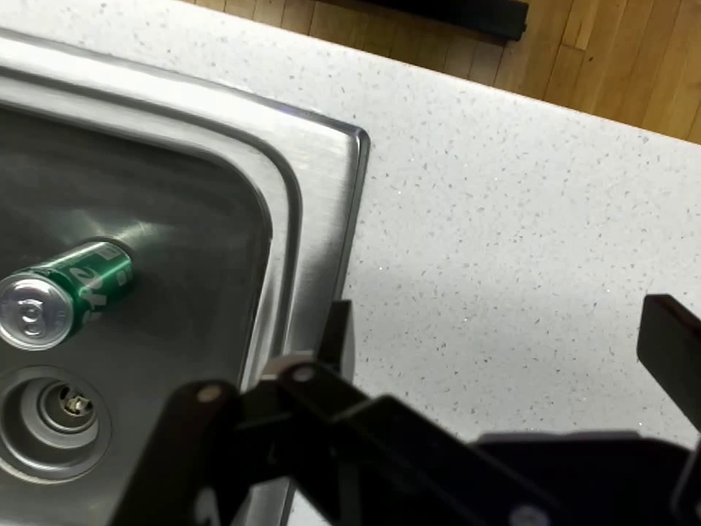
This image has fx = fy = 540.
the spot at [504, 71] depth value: 1091 mm
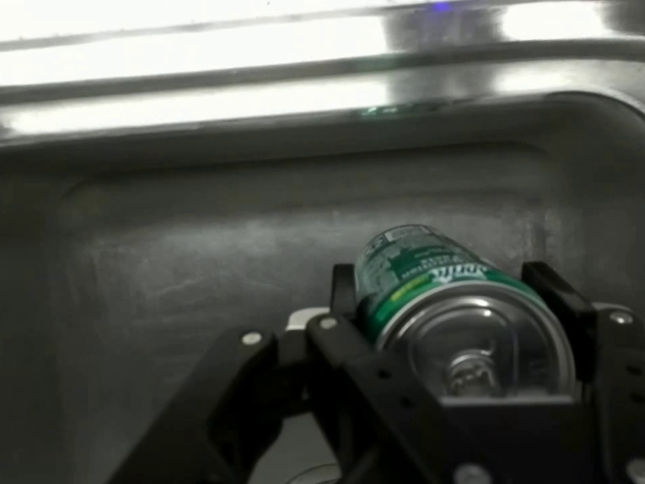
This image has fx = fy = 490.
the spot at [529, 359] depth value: 133 mm
